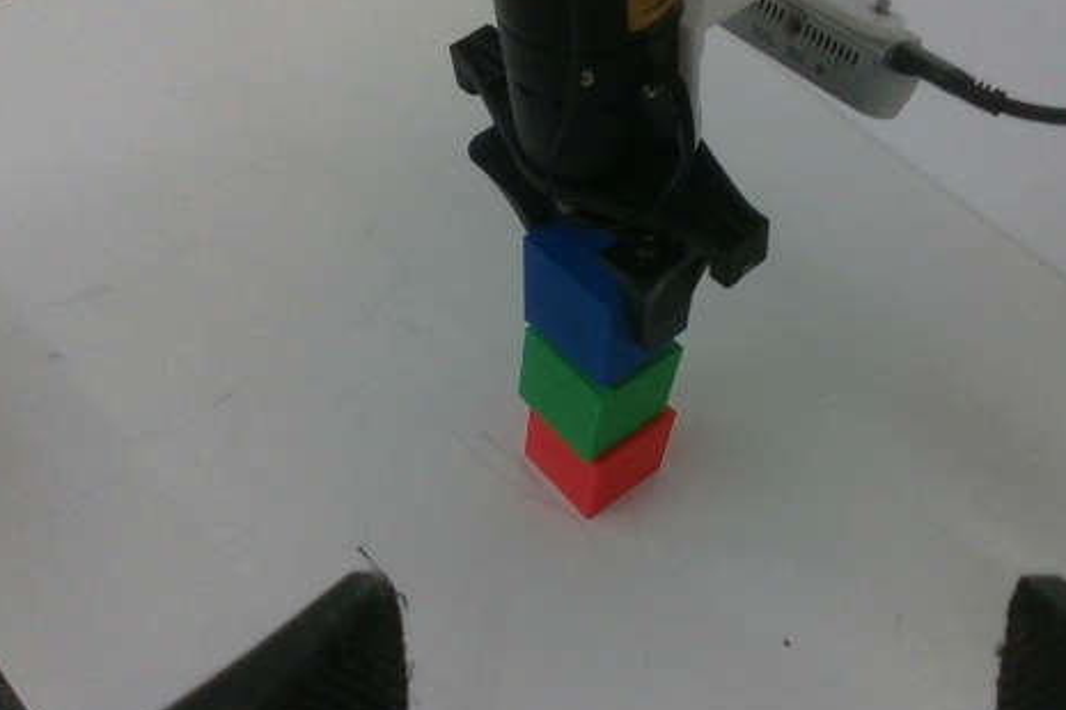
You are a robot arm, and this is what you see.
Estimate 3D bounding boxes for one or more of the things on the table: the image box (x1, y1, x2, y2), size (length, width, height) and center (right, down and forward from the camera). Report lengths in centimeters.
red cube: [525, 408, 676, 518]; [6.7, 3.5, 4.6]; [3.0, 5.4, 50.1] cm

